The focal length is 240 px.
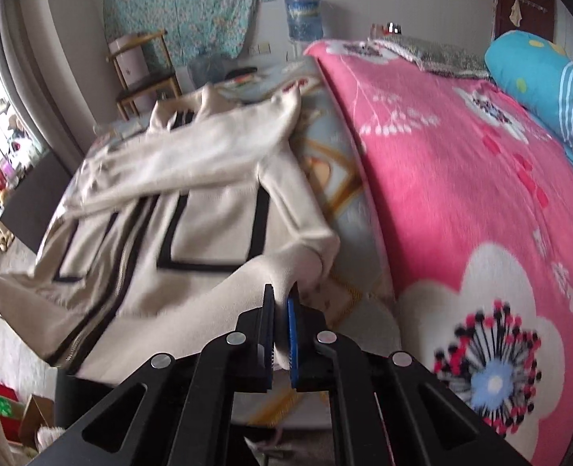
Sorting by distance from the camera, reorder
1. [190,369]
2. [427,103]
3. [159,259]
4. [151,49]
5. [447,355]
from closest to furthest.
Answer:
[190,369] → [447,355] → [159,259] → [427,103] → [151,49]

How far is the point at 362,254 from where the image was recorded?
222 mm

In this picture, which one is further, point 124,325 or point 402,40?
point 402,40

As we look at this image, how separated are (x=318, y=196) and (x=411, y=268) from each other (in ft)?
0.419

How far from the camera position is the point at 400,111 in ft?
1.129

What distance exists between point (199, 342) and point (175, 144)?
356mm

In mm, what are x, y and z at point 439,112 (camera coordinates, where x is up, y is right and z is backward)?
(223, 288, -349)

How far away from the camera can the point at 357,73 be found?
448 mm

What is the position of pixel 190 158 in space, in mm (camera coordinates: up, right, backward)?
(115, -147, -341)

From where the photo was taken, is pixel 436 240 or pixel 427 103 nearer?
pixel 436 240

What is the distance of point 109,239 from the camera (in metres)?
0.271

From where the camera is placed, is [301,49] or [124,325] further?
[301,49]

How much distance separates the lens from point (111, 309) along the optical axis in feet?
0.687

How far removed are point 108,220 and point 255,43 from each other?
6.265ft

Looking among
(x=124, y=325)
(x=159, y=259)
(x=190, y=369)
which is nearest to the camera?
(x=190, y=369)

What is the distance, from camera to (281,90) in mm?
473

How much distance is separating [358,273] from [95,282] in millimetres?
300

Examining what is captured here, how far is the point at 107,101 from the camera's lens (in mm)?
1273

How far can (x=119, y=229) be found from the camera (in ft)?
0.918

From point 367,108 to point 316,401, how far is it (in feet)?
1.392

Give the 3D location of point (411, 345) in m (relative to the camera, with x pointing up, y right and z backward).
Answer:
(-0.105, 0.118, -0.191)

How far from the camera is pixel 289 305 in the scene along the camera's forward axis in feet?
0.343

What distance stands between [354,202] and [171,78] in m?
1.401
